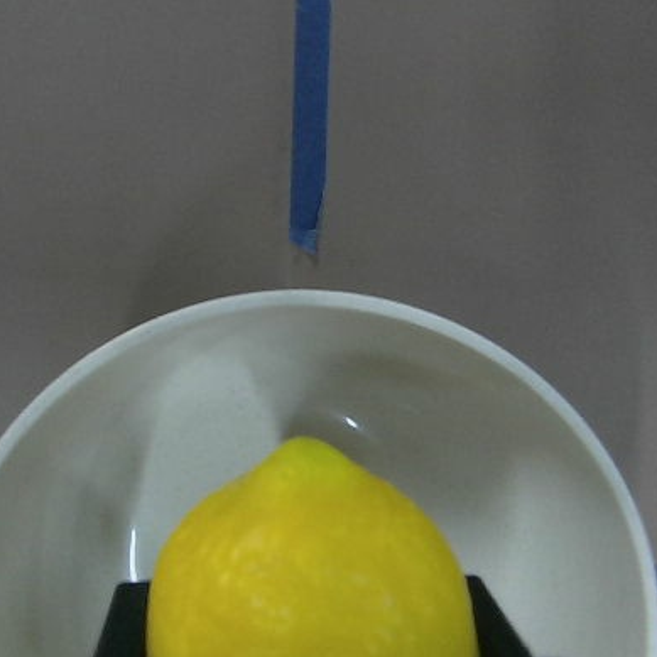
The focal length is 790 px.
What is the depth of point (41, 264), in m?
0.225
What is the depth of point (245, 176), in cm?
22.3
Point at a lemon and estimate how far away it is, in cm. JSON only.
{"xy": [311, 605], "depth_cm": 13.8}
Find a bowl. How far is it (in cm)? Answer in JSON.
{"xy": [169, 411], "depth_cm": 21.7}
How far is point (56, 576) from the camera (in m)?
0.199
